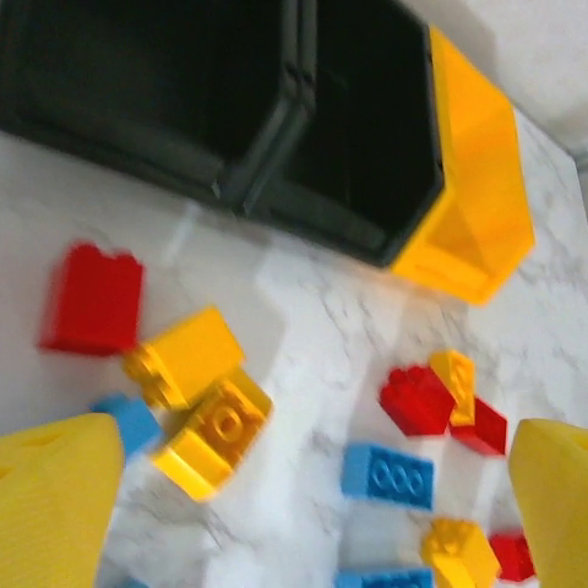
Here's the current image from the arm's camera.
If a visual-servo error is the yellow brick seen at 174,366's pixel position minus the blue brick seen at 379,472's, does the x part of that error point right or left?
left

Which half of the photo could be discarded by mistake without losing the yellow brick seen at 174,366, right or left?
right

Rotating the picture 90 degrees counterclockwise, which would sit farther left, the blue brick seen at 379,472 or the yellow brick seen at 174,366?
the yellow brick

